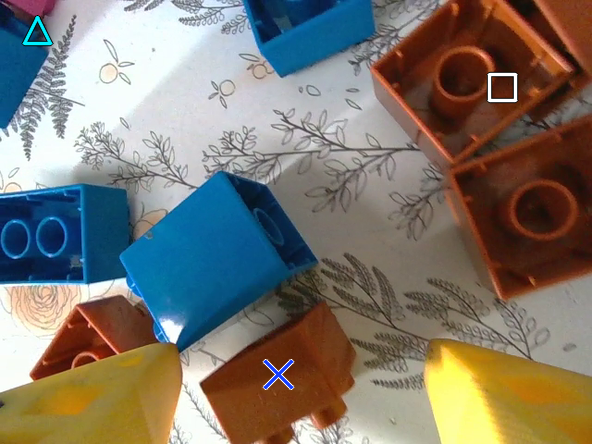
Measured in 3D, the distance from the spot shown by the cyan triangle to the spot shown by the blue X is 16 cm.
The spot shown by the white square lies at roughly 10 cm from the camera.
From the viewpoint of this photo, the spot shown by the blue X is 8 cm away.
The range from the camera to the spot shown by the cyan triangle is 15 cm.
